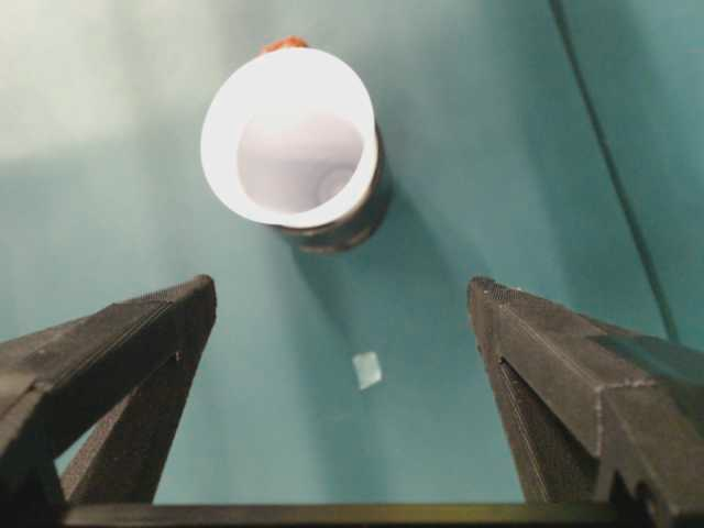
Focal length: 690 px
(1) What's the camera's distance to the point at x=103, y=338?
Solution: 8.1 centimetres
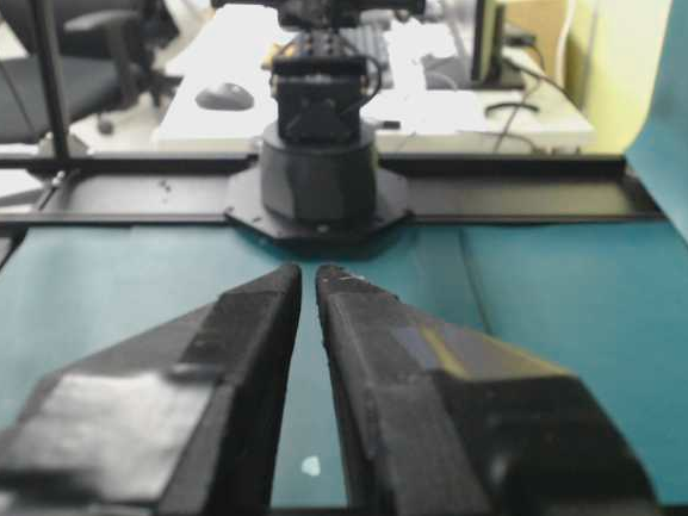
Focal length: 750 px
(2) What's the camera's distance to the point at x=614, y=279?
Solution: 75.6 centimetres
